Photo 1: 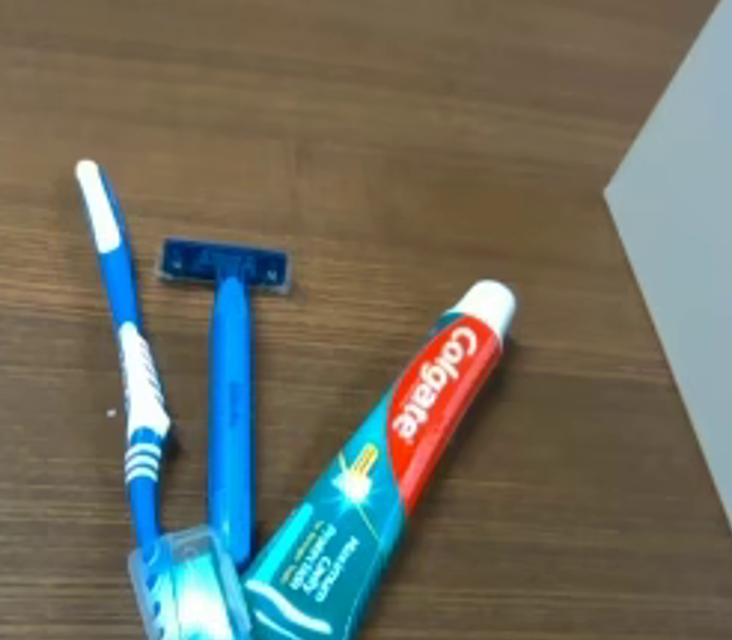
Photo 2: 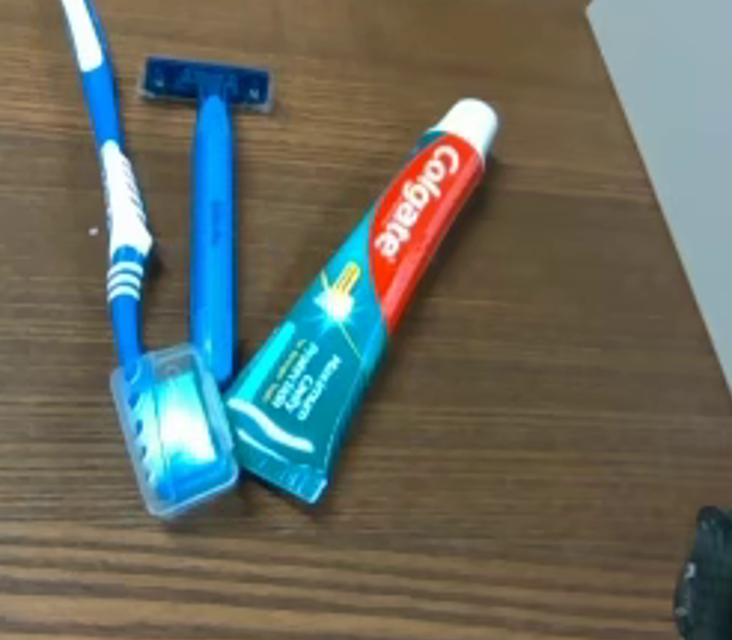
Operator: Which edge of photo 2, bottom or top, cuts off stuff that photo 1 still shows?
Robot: top
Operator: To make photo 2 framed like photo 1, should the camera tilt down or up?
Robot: up
